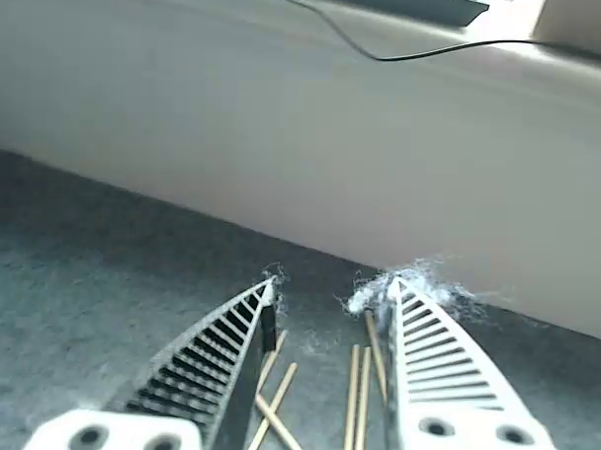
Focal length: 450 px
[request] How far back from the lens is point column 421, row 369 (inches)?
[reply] 3.6 inches, roughly.
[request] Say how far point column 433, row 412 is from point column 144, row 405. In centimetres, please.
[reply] 5.2 centimetres or so.
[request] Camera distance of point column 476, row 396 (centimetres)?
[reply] I'd say 8.4 centimetres.
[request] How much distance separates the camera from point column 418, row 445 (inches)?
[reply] Around 2.8 inches.
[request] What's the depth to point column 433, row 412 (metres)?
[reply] I'd estimate 0.077 metres.
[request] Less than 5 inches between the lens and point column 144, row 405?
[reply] yes
